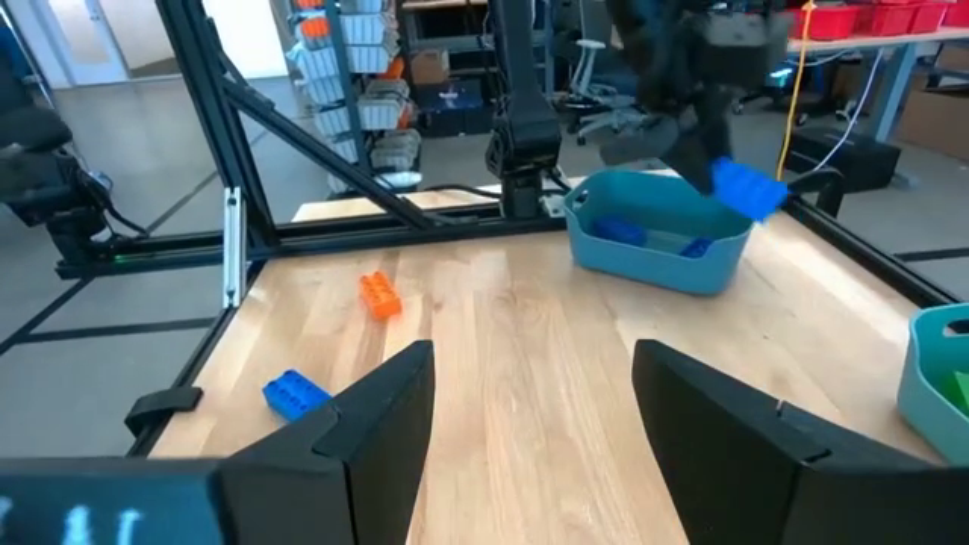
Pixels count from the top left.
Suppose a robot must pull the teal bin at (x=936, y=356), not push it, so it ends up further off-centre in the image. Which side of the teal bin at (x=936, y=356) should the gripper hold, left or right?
right
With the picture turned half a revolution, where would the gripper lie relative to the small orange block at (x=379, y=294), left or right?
left
